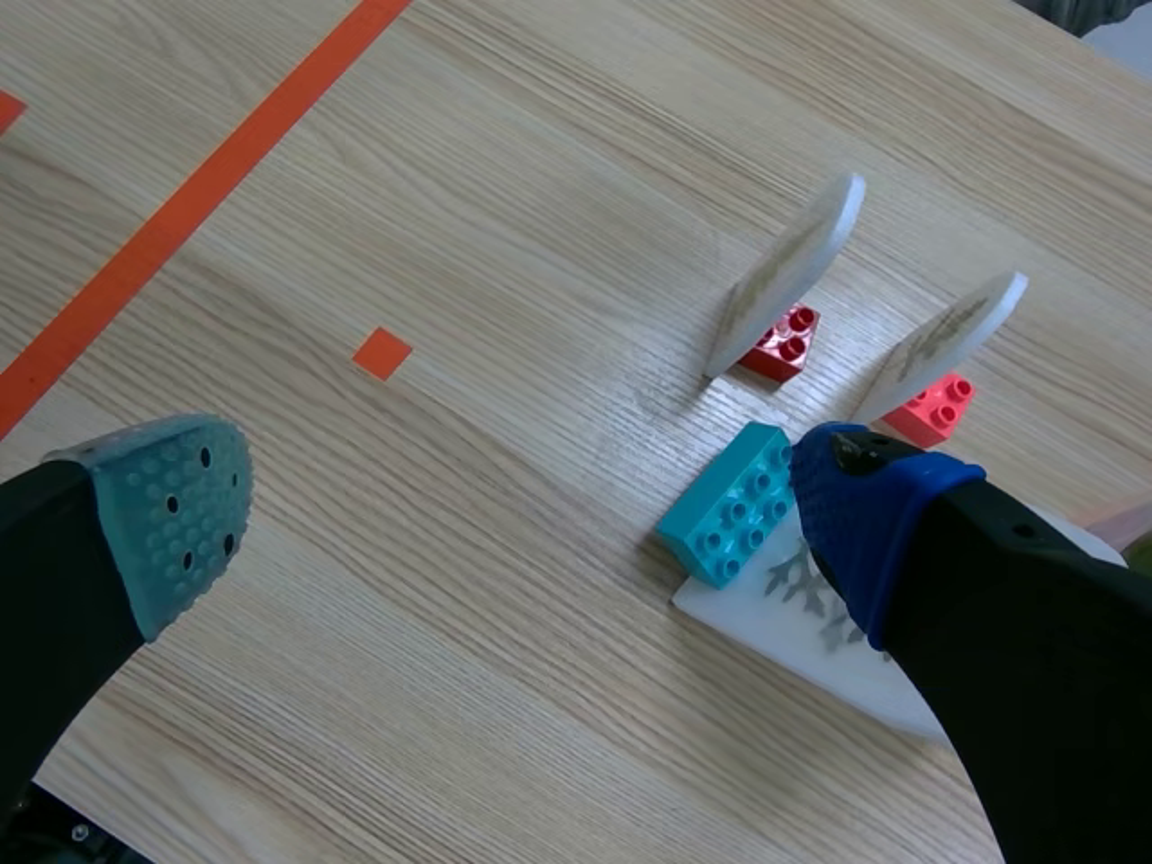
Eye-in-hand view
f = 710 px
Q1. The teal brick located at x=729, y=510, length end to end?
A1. I'd guess 6.8 cm.

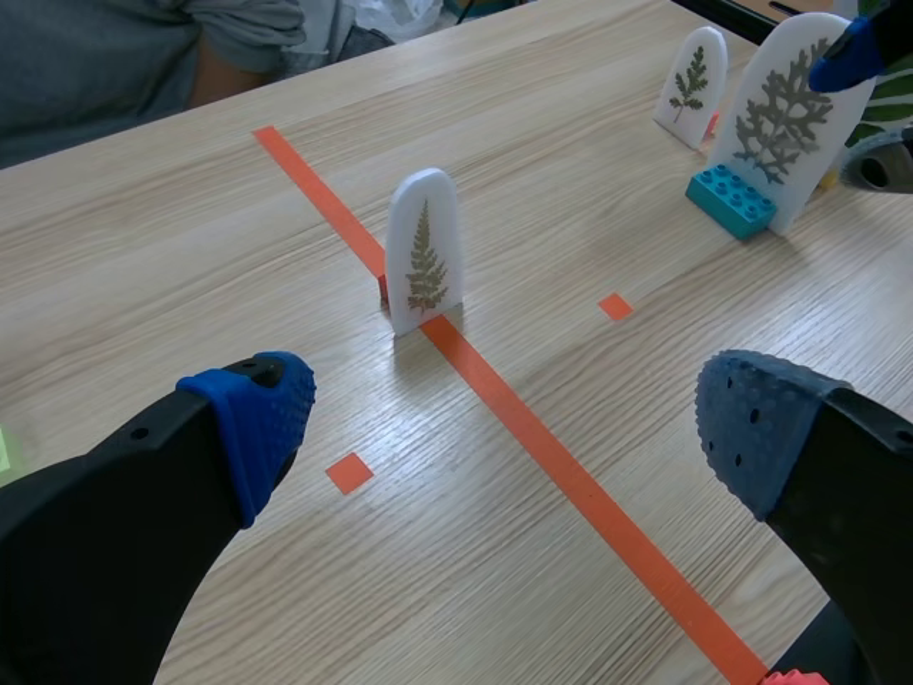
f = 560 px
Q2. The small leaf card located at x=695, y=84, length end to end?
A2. I'd guess 9.5 cm.

